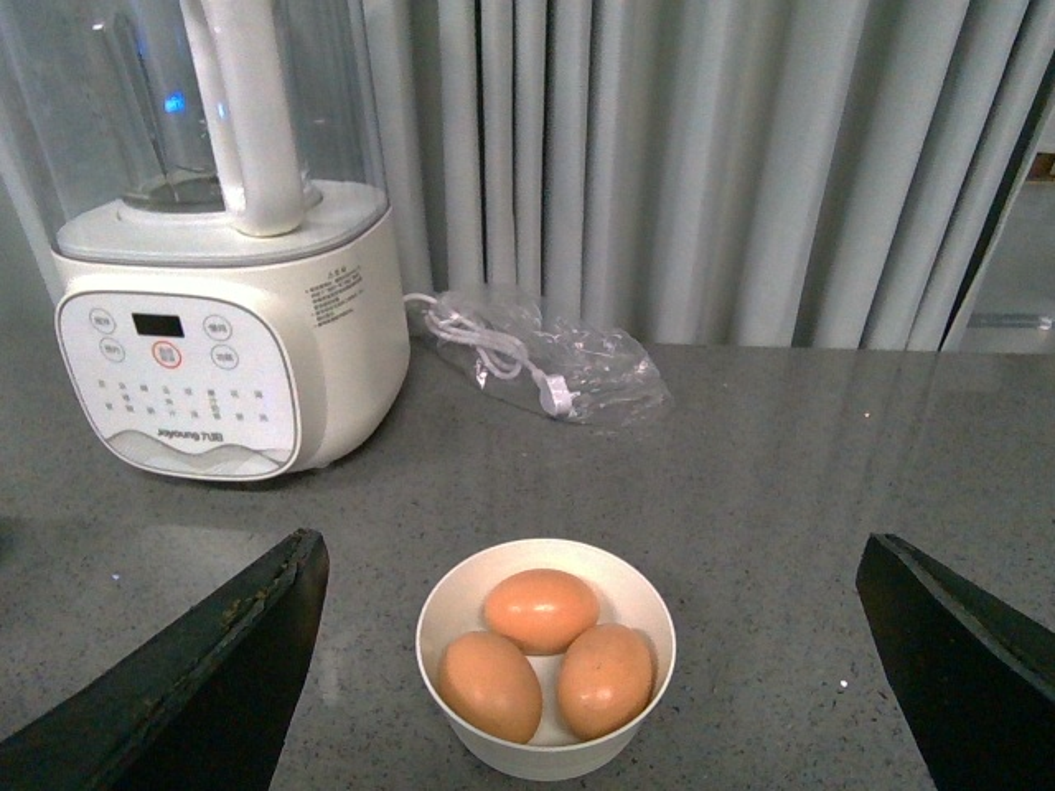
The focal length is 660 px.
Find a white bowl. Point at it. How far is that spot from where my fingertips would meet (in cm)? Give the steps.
Where the fingertips would meet: at (580, 551), depth: about 10.0 cm
White bowl: at (554, 757), depth: about 26.1 cm
Forward = object depth - fingertip depth = 26.1 - 10.0 = 16.1 cm
Right of the fingertips: about 0.3 cm
Down from the fingertips: about 11.9 cm
Distance = sqrt(forward^2 + right^2 + down^2) = sqrt(16.1^2 + 0.3^2 + 11.9^2) = 20.0 cm
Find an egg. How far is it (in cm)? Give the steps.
Location: (605, 668)
Edges: (604, 625), (604, 734)
Span in the image = 734 - 625 = 109 px
Physical span: about 4.7 cm
Depth = focal length * physical span / span in the image = 660 * 4.7 / 109 = 28.5 cm
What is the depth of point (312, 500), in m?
0.452
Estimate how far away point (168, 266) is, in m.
0.368
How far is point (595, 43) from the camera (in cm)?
53.0
